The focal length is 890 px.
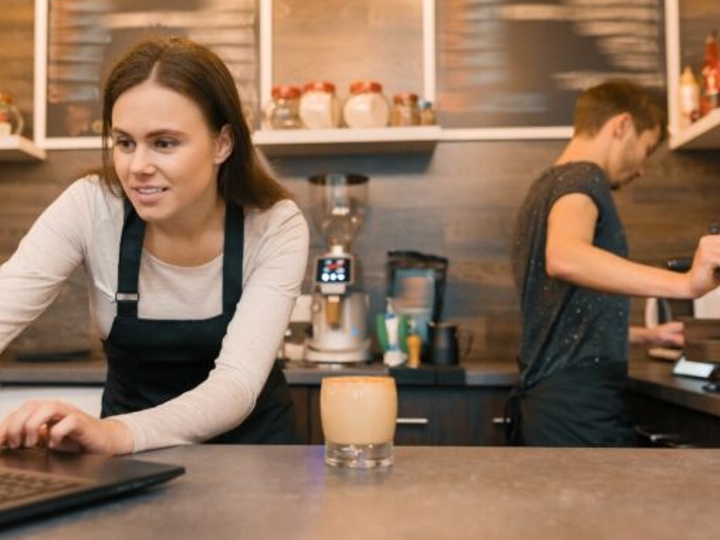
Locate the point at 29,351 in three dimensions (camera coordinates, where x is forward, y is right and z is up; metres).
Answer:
(2.80, -1.07, -0.26)

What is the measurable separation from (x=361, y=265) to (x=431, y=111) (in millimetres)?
553

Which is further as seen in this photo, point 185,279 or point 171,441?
point 185,279

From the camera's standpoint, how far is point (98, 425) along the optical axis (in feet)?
3.22

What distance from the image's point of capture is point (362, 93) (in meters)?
2.78

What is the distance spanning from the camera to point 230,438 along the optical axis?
1.60 m

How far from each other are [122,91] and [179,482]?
80cm

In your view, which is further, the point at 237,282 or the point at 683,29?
the point at 683,29

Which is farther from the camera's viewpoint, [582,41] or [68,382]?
[582,41]

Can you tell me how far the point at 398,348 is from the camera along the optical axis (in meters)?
2.67

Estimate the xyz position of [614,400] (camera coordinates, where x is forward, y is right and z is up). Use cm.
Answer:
(210, 58, -30)

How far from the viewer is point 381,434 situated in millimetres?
951

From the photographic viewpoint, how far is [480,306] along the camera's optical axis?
9.83 ft

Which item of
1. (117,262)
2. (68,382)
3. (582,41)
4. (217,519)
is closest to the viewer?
(217,519)

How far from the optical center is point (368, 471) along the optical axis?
3.04 ft

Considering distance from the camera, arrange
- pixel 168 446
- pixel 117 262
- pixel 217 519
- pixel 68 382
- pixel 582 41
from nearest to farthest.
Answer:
pixel 217 519, pixel 168 446, pixel 117 262, pixel 68 382, pixel 582 41

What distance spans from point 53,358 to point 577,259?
5.34 feet

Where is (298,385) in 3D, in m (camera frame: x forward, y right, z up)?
(2.44, -0.17, -0.32)

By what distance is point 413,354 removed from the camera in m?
2.64

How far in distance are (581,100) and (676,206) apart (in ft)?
2.96

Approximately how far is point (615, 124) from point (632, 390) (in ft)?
2.30

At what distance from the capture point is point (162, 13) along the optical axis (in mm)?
2995

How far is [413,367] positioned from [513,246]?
0.47 meters
